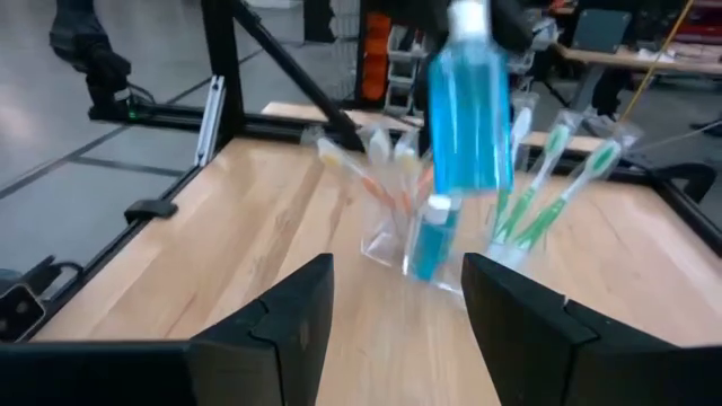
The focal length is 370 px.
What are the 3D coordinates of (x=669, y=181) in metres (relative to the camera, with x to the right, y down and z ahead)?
(0.486, -0.039, 0.575)

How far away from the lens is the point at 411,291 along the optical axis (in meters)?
0.381

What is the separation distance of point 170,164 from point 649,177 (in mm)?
2180

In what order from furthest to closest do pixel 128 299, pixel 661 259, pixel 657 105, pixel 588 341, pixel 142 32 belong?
pixel 142 32, pixel 657 105, pixel 661 259, pixel 128 299, pixel 588 341

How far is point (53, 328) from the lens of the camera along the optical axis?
32.0 cm

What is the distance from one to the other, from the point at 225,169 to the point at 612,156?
1.607 feet

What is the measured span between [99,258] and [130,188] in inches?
68.33

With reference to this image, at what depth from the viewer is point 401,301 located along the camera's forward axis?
0.369m

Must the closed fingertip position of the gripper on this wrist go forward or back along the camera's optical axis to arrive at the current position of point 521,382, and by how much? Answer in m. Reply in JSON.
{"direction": "back", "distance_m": 0.034}

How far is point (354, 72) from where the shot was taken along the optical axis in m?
2.510

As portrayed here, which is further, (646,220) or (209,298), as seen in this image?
(646,220)

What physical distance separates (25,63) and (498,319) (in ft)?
15.296

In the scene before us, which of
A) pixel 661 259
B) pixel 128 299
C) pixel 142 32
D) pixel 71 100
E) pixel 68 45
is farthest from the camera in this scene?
pixel 142 32

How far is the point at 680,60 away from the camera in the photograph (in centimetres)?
177.3

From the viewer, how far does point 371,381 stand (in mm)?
299

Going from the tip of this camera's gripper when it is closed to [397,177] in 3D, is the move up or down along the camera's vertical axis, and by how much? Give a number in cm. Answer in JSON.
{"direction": "up", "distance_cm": 4.3}

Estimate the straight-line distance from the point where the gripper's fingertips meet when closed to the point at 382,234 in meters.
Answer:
0.342

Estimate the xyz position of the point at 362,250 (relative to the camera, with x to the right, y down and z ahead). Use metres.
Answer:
(0.000, 0.053, 0.427)

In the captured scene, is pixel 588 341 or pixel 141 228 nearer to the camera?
pixel 588 341

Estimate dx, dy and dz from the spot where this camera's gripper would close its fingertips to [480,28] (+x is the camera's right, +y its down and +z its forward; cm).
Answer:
(4.4, -10.1, 6.2)

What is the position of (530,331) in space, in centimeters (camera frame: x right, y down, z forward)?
(3.3, 2.4, 7.1)

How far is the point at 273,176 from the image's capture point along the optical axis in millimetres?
550

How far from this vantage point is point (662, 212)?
531 millimetres

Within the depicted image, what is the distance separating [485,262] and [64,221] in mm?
2065

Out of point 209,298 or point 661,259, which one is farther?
point 661,259

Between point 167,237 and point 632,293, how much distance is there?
52.5cm

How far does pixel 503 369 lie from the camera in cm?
8.2
